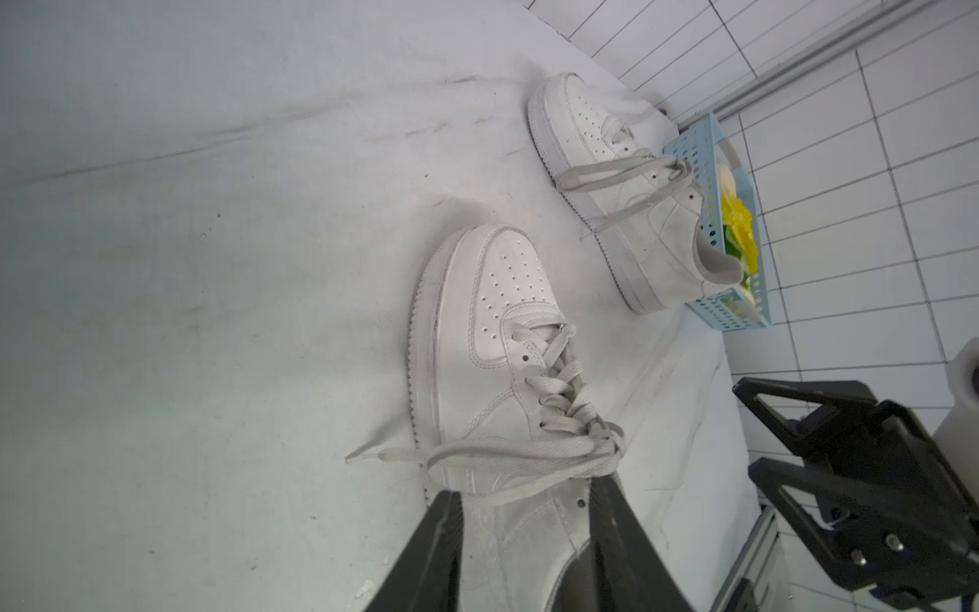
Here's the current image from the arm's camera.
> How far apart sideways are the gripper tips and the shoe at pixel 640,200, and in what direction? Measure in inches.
right: 5.2 inches
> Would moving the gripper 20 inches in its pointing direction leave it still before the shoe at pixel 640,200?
no
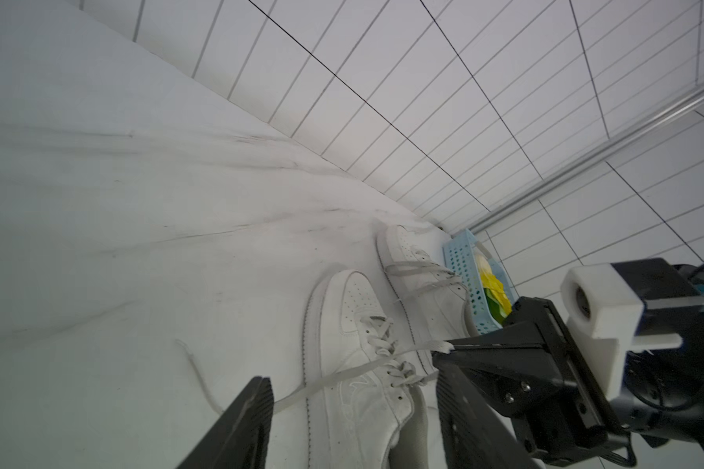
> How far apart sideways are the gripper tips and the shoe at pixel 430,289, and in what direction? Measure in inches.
right: 5.9 inches
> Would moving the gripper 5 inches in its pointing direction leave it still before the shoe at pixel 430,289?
yes
